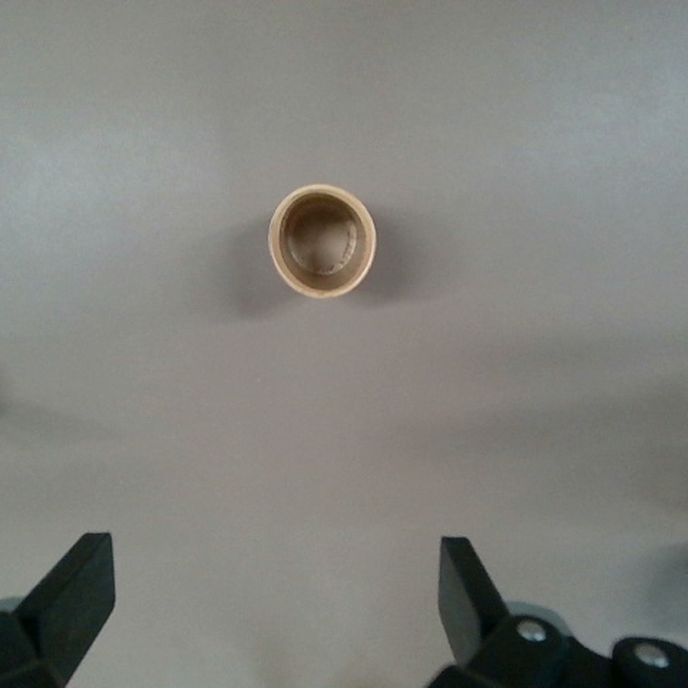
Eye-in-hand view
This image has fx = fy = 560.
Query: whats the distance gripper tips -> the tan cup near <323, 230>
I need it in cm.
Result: ~39.4 cm
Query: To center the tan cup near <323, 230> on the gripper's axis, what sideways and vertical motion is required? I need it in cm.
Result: 1.8 cm to the right; 12.6 cm up
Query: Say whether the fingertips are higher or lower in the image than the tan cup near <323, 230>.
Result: lower
